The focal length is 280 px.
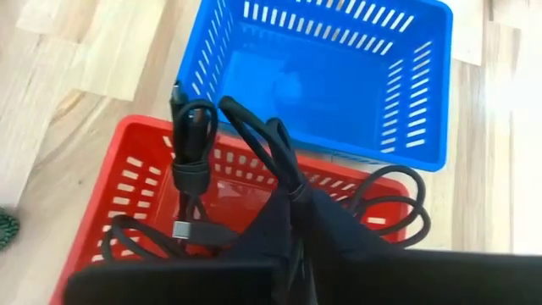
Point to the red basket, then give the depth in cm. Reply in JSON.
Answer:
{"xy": [128, 181], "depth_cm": 13.9}

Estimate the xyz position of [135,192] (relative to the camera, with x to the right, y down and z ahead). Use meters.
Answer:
(-0.072, 0.021, 0.149)

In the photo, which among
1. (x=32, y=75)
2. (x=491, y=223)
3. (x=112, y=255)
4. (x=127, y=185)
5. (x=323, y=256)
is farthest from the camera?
(x=491, y=223)

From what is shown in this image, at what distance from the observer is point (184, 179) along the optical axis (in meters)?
0.128

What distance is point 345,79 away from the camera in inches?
8.53

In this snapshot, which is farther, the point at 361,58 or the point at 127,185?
the point at 361,58

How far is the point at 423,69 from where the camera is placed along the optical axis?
17.9 cm

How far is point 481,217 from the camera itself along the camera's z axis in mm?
211

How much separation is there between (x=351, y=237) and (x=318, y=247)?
0.043 feet

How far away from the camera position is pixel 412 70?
0.191 meters

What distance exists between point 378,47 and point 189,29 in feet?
0.486

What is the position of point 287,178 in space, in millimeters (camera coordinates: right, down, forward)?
(7, 9, 100)

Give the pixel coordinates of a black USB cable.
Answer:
[193, 161]

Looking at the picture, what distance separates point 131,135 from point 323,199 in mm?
98

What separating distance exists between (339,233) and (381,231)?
0.086 metres

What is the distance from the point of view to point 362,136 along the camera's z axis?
8.18 inches

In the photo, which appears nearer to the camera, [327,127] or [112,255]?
[112,255]

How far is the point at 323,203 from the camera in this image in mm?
89

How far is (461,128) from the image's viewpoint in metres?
0.226
